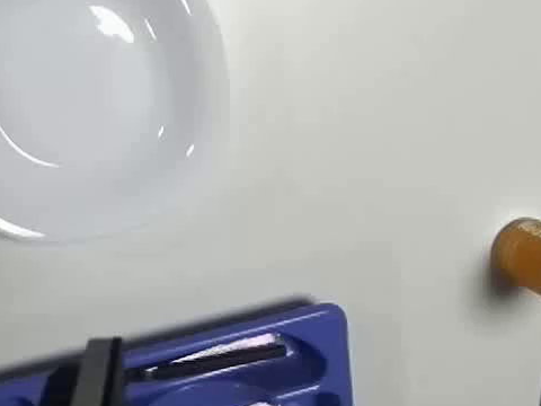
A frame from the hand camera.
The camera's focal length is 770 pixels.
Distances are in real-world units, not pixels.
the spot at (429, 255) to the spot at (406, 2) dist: 21.2 cm.
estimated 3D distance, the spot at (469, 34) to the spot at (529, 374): 33.2 cm.
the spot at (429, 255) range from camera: 69.1 cm.
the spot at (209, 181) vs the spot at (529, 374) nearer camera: The spot at (209, 181).
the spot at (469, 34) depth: 64.8 cm.
